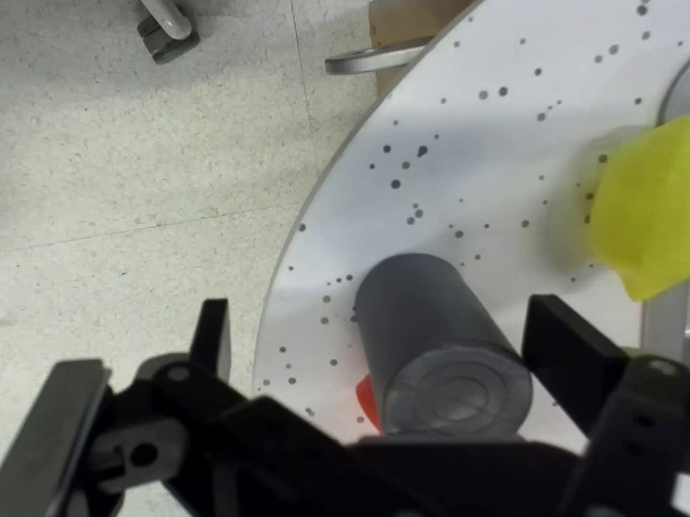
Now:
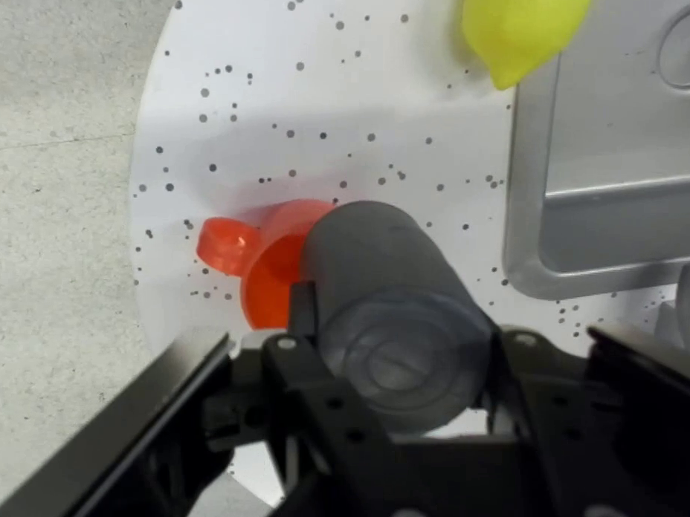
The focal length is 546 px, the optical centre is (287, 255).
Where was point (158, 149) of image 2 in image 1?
[279, 349]
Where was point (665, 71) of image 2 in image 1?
out of view
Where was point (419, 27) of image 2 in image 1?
[541, 231]
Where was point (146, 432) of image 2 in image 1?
on the gripper
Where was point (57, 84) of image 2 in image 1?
[140, 176]
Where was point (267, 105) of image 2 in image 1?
hidden
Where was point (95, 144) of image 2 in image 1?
[176, 228]
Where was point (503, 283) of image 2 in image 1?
hidden
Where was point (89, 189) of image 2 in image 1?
[171, 270]
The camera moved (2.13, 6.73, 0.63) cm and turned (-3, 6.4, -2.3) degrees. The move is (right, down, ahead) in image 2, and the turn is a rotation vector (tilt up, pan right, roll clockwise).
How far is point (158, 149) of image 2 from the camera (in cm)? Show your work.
In image 1: (279, 349)
Lens distortion: small
With the camera's turn undone = (279, 349) rotated by (3, -6.4, 2.3) degrees = (215, 319)
Disparity in y = 319 - 149 = 170 px
Pixels from centre = 319 - 255 = 64 px
Depth = (focal length · move down - pixels from centre · move ahead) / disparity = (546 · 6.73 - 64 · 0.63) / 170 = (3674.58 - 40.32) / 170 = 3634.26 / 170 = 21.4 cm
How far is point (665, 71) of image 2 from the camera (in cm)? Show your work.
In image 1: out of view, so can't triangulate
Estimated depth ≈ 28.1 cm
